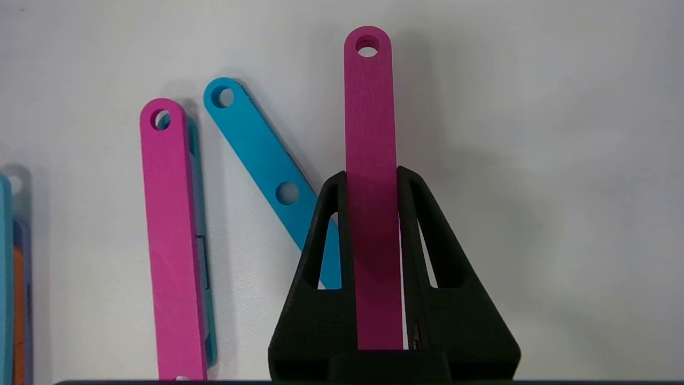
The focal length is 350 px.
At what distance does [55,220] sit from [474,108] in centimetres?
19.9

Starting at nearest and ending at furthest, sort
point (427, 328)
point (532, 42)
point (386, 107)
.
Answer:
1. point (427, 328)
2. point (386, 107)
3. point (532, 42)

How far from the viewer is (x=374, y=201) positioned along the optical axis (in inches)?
4.76

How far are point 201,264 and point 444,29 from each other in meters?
0.148

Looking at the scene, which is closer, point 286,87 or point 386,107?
point 386,107

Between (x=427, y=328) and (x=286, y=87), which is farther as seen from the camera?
(x=286, y=87)

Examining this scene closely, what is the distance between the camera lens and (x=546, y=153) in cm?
14.4

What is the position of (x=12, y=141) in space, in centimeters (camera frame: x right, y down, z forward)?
(-16.0, -2.7, 16.6)

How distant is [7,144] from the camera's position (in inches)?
6.56

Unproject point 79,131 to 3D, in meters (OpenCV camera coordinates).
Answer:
(-0.126, -0.031, 0.163)

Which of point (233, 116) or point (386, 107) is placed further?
point (233, 116)

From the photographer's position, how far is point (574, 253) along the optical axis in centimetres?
14.1

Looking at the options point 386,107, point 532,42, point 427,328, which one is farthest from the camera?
point 532,42

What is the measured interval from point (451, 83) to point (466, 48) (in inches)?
0.63

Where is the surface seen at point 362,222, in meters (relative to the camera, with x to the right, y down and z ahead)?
(0.006, 0.009, 0.120)

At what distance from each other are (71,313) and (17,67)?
121 millimetres

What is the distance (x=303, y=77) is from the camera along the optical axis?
0.506ft

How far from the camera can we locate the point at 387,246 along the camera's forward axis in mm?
119

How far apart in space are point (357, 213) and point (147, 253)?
0.341 feet

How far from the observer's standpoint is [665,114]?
0.140 m

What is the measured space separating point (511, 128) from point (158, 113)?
15.2cm

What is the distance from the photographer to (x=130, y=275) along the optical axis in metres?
0.159

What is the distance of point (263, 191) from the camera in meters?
0.148
